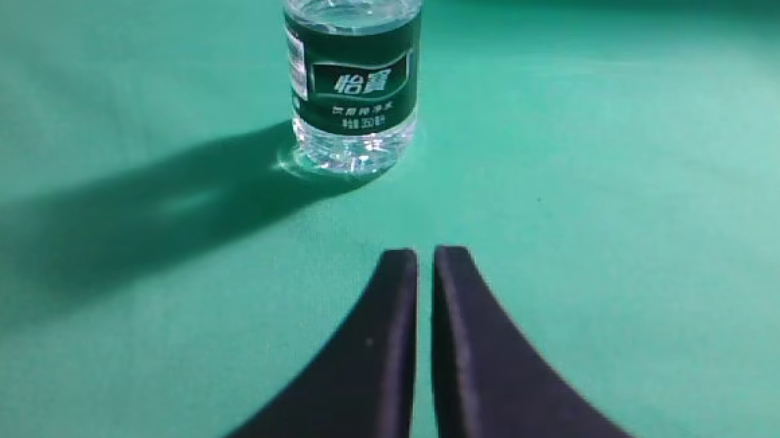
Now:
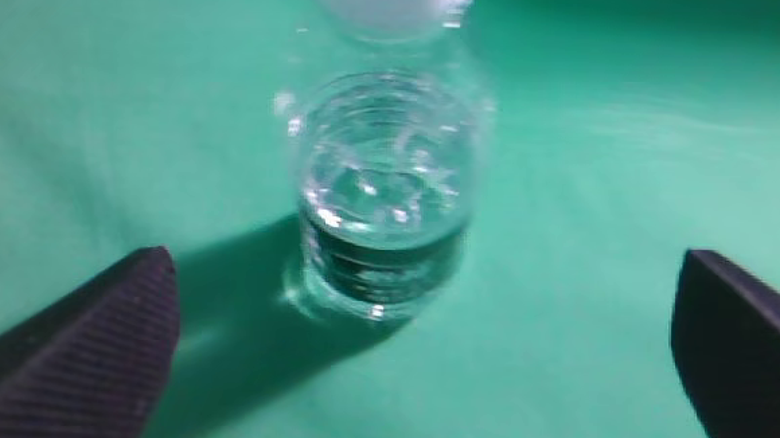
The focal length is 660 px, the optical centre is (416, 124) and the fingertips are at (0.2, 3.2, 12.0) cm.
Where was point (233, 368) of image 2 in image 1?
[235, 207]
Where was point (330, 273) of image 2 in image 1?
[313, 102]
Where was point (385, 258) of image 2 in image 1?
[354, 54]
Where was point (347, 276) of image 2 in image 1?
[327, 94]
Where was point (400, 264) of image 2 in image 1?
[365, 63]
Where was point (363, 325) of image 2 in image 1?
[342, 180]
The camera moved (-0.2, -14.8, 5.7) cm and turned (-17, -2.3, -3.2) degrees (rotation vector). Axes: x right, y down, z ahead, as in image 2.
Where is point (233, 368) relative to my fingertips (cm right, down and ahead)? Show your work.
Match in image 1: (235, 207)
Lens distortion: small
With the camera's turn undone = (235, 207) rotated by (17, 2.3, 3.2) degrees = (263, 0)
Parallax in y = 0 - 368 = -368 px
Pixels from centre = 0 - 124 = -124 px
Depth = (focal length × move down - pixels from centre × move ahead) / parallax = (660 × (-14.8) - (-124) × 5.7) / (-368) = (-9768 - (-706.8)) / (-368) = -9061.2 / (-368) = 24.6 cm
Right of the camera = (x - centre x) × depth / focal length = (233 - 416) × 24.6 / 660 = -6.8 cm
Down from the camera = (y - centre y) × depth / focal length = (368 - 124) × 24.6 / 660 = 9.1 cm
Offset = (right, down, depth) - fingertips = (-6.8, 9.1, 24.6) - (0.2, 3.2, 12.0) = (-7.0, 5.9, 12.6) cm
Between the fingers? no
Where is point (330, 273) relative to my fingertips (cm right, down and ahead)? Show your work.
Match in image 1: (313, 102)
Lens distortion: small
With the camera's turn undone = (313, 102) rotated by (17, 2.3, 3.2) degrees = (342, -107)
Parallax in y = -107 - 273 = -380 px
Pixels from centre = -107 - 124 = -231 px
Depth = (focal length × move down - pixels from centre × move ahead) / parallax = (660 × (-14.8) - (-231) × 5.7) / (-380) = (-9768 - (-1316.7)) / (-380) = -8451.3 / (-380) = 22.2 cm
Right of the camera = (x - centre x) × depth / focal length = (330 - 416) × 22.2 / 660 = -2.9 cm
Down from the camera = (y - centre y) × depth / focal length = (273 - 124) × 22.2 / 660 = 5.0 cm
Offset = (right, down, depth) - fingertips = (-2.9, 5.0, 22.2) - (0.2, 3.2, 12.0) = (-3.1, 1.8, 10.2) cm
Between the fingers? no
